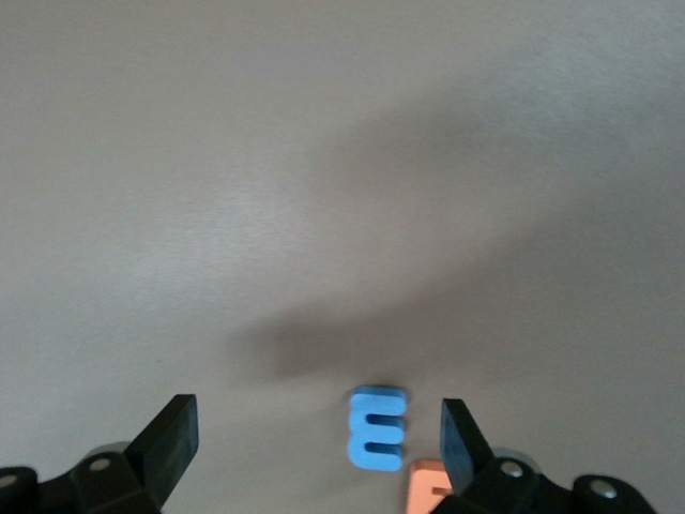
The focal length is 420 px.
[request] Would the gripper have to move left or right to meet the orange letter seen at (427, 484)?
[reply] Right.
[request] After going 4 centimetres forward, am I still short of the orange letter seen at (427, 484)? Write 1 for yes and 0 for no.
[reply] 0
[request] wrist camera: gripper needs up or down to point at the orange letter seen at (427, 484)?
[reply] Down.
